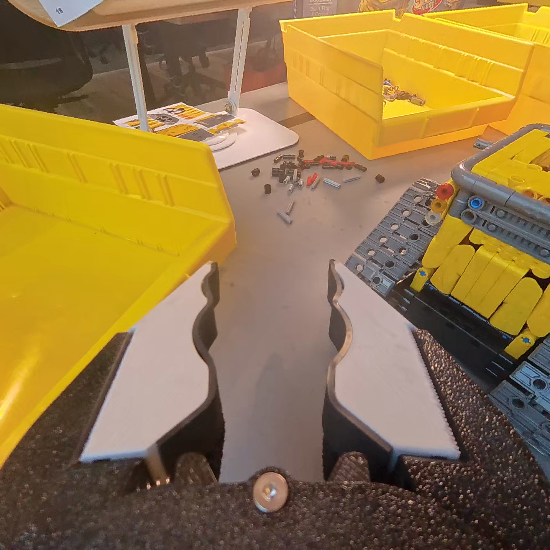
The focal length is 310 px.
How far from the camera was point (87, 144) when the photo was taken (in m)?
0.252

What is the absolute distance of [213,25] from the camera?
1686mm

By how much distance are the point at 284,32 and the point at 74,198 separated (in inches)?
16.53

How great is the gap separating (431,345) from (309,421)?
4.71 inches

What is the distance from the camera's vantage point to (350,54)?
36.8cm

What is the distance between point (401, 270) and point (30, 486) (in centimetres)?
19.7

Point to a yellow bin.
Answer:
[71,247]

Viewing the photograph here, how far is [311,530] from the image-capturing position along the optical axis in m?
0.045

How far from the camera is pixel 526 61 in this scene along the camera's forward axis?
386 millimetres

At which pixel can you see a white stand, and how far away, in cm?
(258,135), 46.2 cm

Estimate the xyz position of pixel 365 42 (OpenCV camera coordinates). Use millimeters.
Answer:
(158, -402, 568)

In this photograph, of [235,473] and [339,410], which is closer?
[339,410]

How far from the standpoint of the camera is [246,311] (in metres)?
0.242

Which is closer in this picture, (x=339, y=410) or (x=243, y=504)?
(x=243, y=504)

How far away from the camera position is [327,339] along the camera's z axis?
222 millimetres

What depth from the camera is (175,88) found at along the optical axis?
191.0 cm

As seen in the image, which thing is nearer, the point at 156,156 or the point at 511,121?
the point at 156,156

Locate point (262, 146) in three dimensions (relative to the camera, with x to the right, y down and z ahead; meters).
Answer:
(-0.017, -0.172, 0.435)

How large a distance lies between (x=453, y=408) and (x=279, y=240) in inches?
9.63
